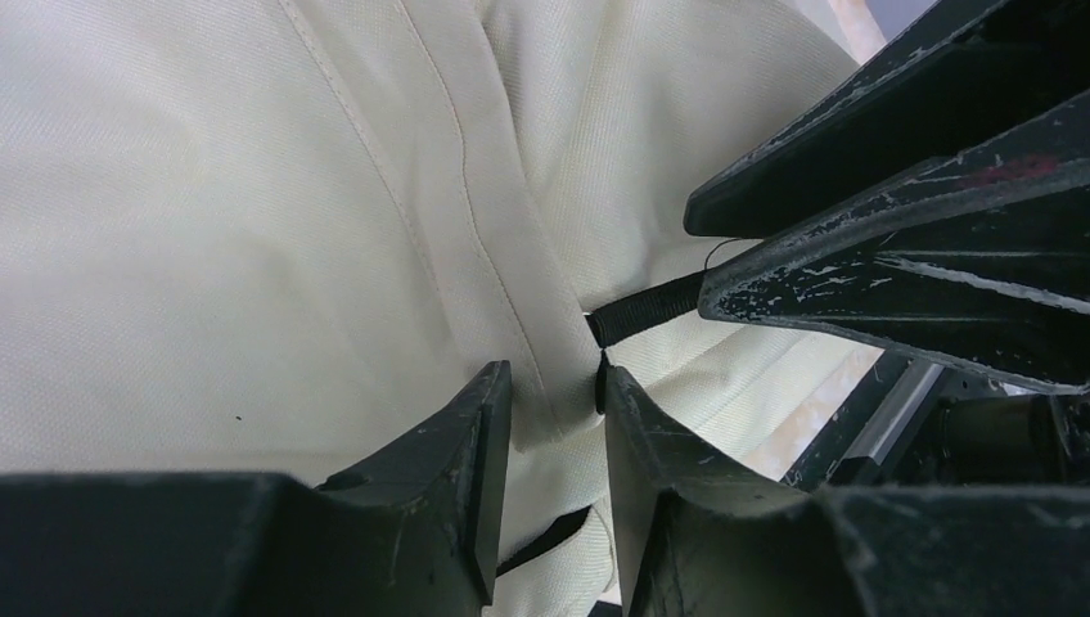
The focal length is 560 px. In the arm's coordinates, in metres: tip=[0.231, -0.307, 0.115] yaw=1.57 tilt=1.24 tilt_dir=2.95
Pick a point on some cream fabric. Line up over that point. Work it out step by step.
Cream fabric: pixel (338, 192)
Spot straight below the gripper: (554, 380)
Offset right in the picture ≈ -0.056 m
Offset up in the picture ≈ 0.064 m
Picture right, in the arm's axes = (cos(yaw), sin(yaw)) = (cos(1.57), sin(1.57)) = (0.001, 1.000)
Picture up, in the arm's axes = (-sin(yaw), cos(yaw)) = (-1.000, 0.001)
Move = offset right × picture right + offset up × picture up = -0.056 × (0.001, 1.000) + 0.064 × (-1.000, 0.001) = (-0.064, -0.056) m
Goal = tip + move = (0.231, -0.307) + (-0.064, -0.056) = (0.167, -0.363) m
Length of the move = √((-0.064)² + (-0.056)²) = 0.085 m
Lined up to begin with (within 0.02 m)? 0.085 ≥ 0.02, so no
